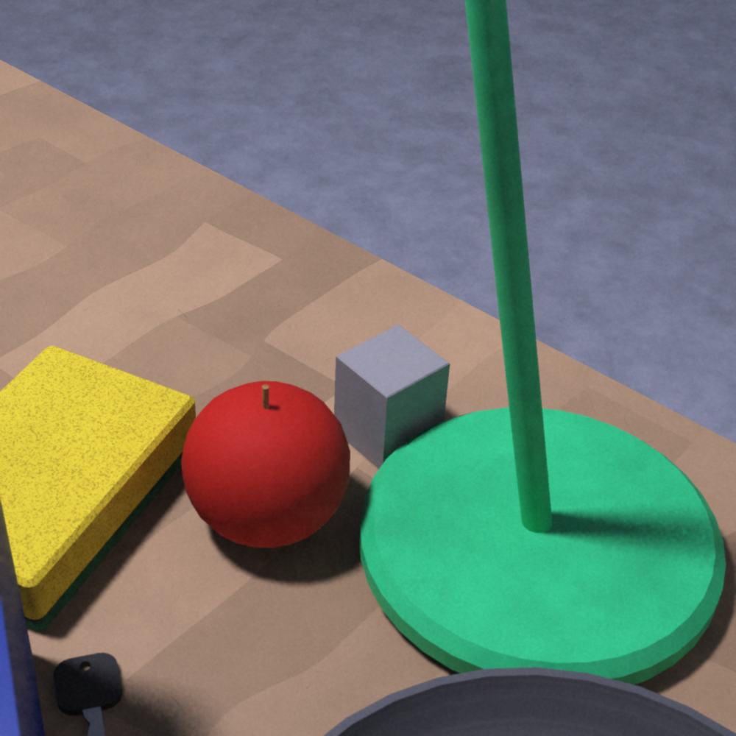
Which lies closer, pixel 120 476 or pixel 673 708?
pixel 673 708

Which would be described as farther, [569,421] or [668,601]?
[569,421]

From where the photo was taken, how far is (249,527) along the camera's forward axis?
1.639ft

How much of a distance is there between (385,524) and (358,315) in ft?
0.498

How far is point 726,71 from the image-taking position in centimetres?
256.5

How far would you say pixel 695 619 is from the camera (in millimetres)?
492

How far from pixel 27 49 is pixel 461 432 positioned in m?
2.167

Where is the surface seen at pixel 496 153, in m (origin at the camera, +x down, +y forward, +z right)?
(-0.066, 0.414, 0.040)

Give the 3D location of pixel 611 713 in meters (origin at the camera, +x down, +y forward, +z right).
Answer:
(0.113, 0.437, 0.080)

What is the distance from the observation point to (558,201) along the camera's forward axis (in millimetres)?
2207

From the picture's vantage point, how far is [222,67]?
8.196 ft

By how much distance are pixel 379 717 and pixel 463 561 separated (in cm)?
9.5

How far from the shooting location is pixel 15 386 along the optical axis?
1.817 feet

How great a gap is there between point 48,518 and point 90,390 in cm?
7.1

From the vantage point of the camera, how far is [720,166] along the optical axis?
2.306 metres

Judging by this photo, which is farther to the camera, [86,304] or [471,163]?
[471,163]

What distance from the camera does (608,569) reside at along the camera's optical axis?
1.660 ft

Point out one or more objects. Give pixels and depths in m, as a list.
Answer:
- sponge (80, 468): 0.520 m
- block (388, 392): 0.538 m
